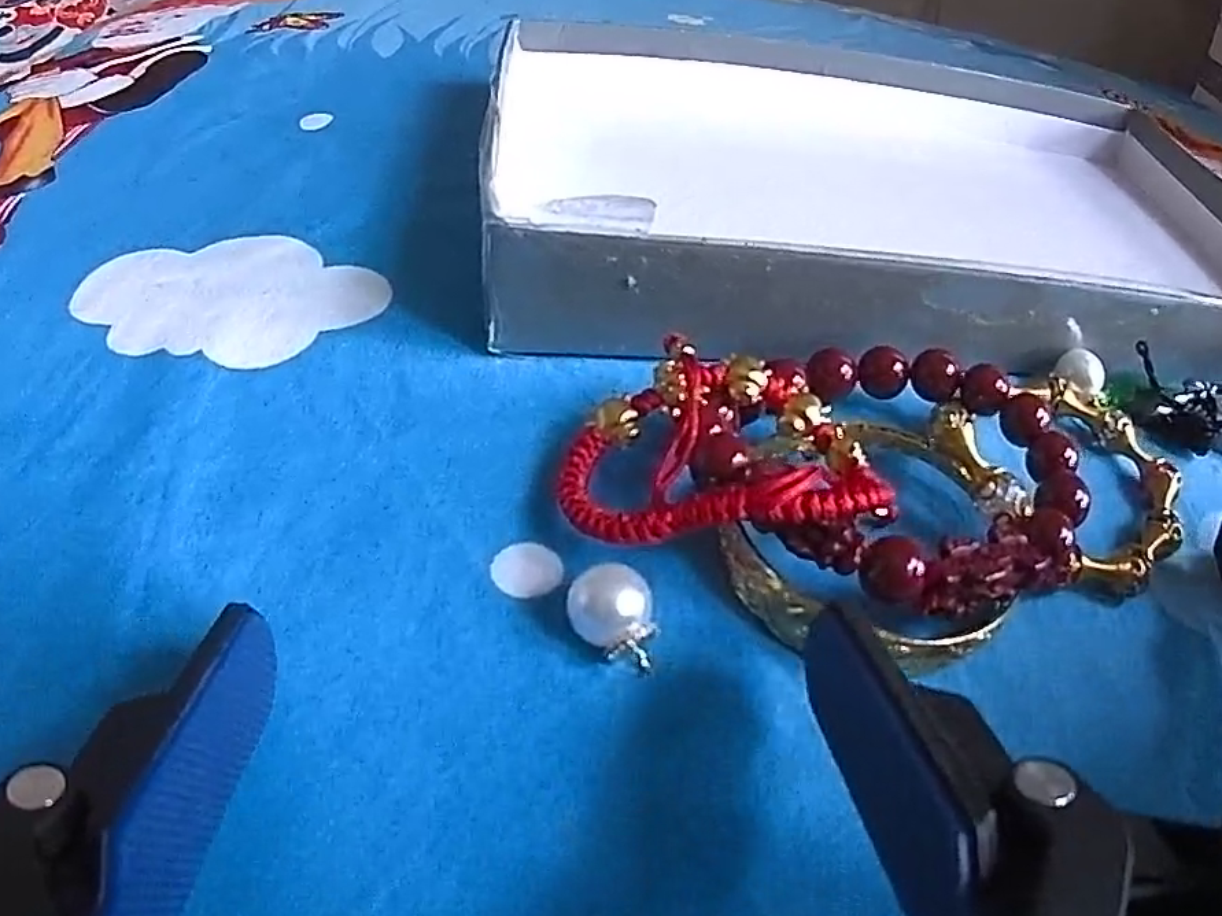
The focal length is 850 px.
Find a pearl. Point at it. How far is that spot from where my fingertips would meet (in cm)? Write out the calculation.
Where the fingertips would meet: at (540, 620), depth ≈ 13.1 cm
Pearl: at (609, 601), depth ≈ 12.9 cm
Ahead = object depth − fingertip depth = 12.9 − 13.1 = -0.2 cm
Right of the fingertips ≈ 1.1 cm
Down from the fingertips ≈ -0.3 cm
Straight-line distance = √(ahead² + right² + down²) = √((-0.2)² + 1.1² + (-0.3)²) = 1.2 cm
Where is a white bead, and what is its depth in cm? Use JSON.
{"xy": [1074, 366], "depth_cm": 18.3}
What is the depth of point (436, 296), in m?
0.21
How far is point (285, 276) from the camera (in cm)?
21.5
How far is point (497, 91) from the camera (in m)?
0.23
